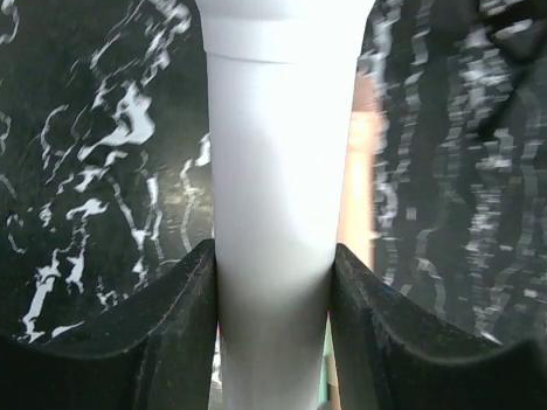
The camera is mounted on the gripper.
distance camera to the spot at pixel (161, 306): 9.1 centimetres.
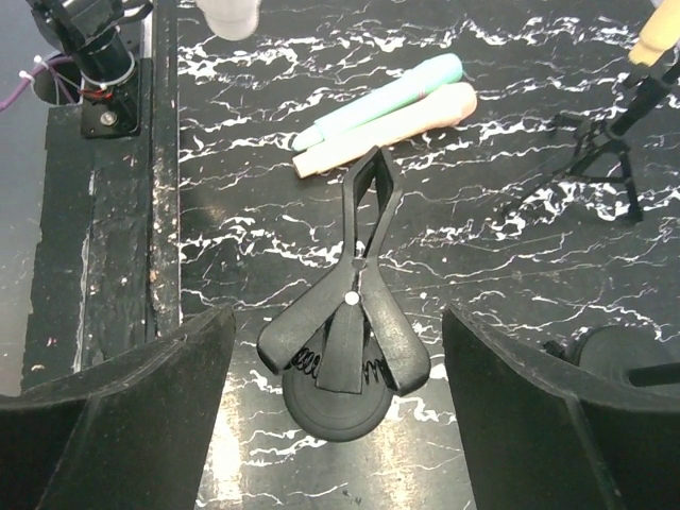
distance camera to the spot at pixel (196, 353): 11.3 centimetres.
